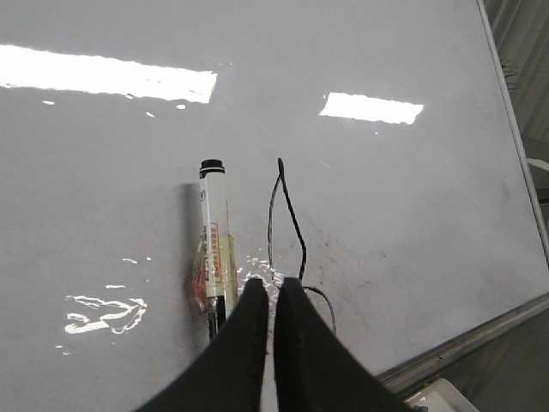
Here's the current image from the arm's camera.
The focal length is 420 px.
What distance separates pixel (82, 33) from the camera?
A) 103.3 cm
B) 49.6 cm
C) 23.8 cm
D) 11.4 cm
C) 23.8 cm
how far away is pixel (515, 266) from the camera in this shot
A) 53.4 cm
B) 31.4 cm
A) 53.4 cm
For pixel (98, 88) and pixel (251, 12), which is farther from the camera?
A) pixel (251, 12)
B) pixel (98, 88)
A) pixel (251, 12)
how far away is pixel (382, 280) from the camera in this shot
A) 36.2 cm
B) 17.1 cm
A) 36.2 cm
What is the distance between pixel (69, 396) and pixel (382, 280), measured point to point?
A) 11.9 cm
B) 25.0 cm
B) 25.0 cm
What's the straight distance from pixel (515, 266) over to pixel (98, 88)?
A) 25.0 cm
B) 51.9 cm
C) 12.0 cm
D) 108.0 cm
B) 51.9 cm
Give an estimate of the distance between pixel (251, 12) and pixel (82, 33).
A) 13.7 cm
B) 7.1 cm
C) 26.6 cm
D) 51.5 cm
A) 13.7 cm
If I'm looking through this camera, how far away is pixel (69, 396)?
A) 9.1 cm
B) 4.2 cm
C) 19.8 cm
C) 19.8 cm
